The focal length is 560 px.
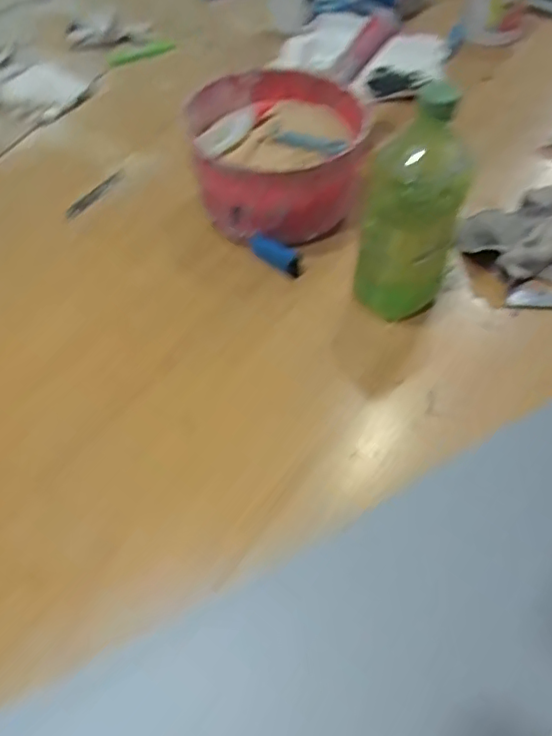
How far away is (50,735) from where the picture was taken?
1.058 feet

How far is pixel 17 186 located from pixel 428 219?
50.1 centimetres

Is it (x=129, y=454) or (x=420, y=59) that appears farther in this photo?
(x=420, y=59)

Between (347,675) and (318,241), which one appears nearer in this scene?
(347,675)

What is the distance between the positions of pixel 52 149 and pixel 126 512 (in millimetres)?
519

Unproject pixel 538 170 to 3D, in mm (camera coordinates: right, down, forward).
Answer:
(335, -252, 714)

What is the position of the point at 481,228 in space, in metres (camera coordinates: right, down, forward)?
(0.234, -0.159, 0.638)

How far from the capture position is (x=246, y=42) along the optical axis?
920mm

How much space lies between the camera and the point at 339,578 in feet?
1.362

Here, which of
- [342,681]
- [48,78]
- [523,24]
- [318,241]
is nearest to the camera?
[342,681]

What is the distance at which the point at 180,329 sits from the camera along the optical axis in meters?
0.550

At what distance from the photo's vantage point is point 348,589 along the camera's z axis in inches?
16.19

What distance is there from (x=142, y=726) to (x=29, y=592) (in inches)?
5.07

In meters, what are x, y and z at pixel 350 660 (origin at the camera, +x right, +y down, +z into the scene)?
(0.052, 0.204, 0.390)

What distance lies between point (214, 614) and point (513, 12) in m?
1.017

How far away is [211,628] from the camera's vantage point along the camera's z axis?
39.4 centimetres

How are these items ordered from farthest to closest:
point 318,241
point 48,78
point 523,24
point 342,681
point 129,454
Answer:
point 523,24 > point 48,78 > point 318,241 > point 129,454 > point 342,681

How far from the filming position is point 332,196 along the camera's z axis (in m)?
0.574

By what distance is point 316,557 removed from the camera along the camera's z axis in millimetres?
422

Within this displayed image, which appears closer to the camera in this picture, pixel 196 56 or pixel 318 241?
pixel 318 241

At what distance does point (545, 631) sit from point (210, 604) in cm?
22.7

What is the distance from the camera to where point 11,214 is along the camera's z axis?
669 mm

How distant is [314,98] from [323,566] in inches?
20.13
